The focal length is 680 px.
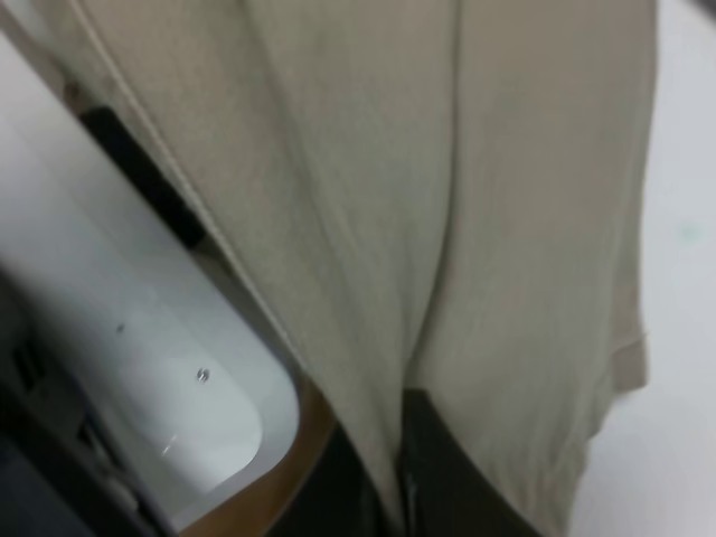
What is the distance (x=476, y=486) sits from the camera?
85 mm

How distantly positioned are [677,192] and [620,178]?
1.02 inches

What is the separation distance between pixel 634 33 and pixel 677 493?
215 millimetres

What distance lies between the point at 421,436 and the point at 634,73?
22.8 cm

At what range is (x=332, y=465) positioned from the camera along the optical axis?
8.9cm

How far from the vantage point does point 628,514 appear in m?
0.337

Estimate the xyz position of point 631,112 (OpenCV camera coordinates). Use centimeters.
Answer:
(11.0, -6.4, 27.9)

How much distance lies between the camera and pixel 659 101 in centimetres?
27.9

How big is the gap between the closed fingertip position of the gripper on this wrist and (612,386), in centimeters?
23.0

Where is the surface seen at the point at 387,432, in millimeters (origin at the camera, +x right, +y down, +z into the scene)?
(4, 24, 99)

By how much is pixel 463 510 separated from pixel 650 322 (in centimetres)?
25.7

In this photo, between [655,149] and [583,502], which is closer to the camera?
[655,149]

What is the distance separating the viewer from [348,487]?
8.4cm

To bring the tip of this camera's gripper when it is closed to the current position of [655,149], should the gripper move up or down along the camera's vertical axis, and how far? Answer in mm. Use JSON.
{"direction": "up", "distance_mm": 79}

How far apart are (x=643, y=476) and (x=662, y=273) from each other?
10.2 centimetres

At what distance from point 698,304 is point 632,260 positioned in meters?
0.036

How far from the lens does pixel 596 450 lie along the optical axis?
32.7 cm

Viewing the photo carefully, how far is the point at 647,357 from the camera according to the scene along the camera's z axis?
312 millimetres

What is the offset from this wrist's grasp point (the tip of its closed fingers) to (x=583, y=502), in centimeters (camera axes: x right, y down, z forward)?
(10.6, 8.4, 21.6)

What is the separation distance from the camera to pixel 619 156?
0.283 meters

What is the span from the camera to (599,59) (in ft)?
0.884

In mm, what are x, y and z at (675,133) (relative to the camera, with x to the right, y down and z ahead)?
(129, -56, 282)
